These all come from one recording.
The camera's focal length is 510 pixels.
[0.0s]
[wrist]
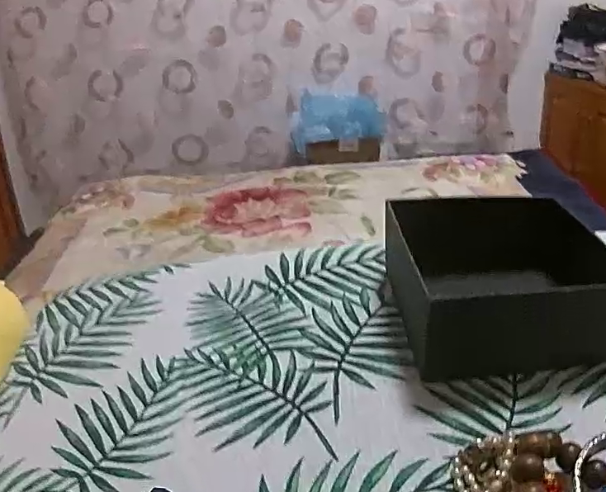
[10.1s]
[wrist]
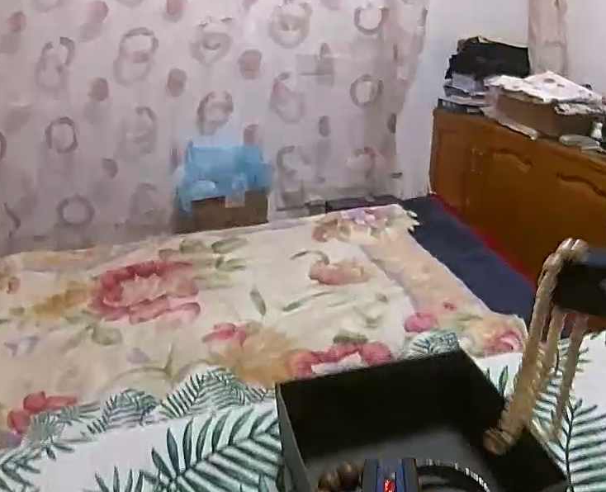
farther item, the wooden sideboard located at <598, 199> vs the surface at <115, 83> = surface at <115, 83>
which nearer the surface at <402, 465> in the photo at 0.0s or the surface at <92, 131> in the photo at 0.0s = surface at <402, 465> in the photo at 0.0s
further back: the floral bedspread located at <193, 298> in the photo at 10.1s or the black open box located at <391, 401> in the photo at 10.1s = floral bedspread
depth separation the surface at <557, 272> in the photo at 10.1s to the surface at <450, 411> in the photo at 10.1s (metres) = 0.18
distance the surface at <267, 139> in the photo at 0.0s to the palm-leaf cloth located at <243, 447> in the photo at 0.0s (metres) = 2.01
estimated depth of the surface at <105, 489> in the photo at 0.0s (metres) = 0.21
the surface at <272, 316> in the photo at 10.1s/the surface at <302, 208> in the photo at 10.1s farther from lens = surface at <302, 208> in the photo at 10.1s
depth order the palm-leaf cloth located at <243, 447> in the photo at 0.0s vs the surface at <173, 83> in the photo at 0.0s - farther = surface at <173, 83> in the photo at 0.0s
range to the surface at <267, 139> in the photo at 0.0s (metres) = 2.16
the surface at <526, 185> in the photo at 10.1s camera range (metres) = 1.75
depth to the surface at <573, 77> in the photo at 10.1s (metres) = 1.91
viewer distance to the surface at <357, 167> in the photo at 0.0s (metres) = 1.44
